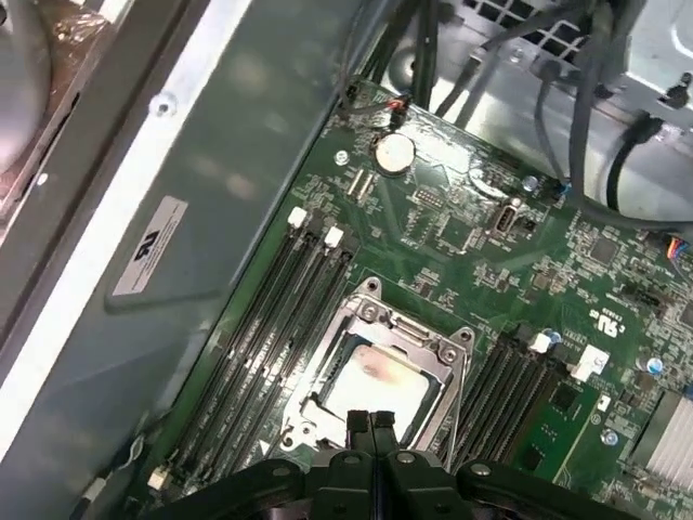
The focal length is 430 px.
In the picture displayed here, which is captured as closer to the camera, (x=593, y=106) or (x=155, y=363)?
(x=155, y=363)

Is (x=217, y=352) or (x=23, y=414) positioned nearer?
(x=23, y=414)

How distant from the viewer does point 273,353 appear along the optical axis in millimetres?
225

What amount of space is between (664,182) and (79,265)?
285 millimetres

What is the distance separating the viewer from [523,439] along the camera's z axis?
0.716ft

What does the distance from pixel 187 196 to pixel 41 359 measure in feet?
0.189

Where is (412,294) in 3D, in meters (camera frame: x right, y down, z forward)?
(0.036, 0.015, 0.227)

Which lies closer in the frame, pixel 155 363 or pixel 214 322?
pixel 155 363

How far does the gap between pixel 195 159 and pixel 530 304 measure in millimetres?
185

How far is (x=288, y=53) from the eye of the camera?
13.0 centimetres

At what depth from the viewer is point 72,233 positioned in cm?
7.9

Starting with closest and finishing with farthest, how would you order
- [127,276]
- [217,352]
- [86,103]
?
[86,103], [127,276], [217,352]

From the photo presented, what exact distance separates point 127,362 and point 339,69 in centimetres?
16.0

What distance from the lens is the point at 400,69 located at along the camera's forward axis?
0.799 ft

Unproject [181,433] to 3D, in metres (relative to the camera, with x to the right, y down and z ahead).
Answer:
(-0.085, 0.089, 0.224)

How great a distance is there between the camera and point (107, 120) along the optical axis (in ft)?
0.259

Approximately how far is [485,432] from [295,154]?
0.569 feet

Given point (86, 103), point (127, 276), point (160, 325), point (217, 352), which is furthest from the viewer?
point (217, 352)

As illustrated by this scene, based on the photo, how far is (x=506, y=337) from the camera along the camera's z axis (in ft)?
0.734

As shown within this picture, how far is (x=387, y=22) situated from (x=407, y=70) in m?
0.030

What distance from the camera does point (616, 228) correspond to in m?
0.227

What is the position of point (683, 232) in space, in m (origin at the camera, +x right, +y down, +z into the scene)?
(0.173, -0.017, 0.217)

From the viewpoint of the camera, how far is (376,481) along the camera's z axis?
0.109 metres
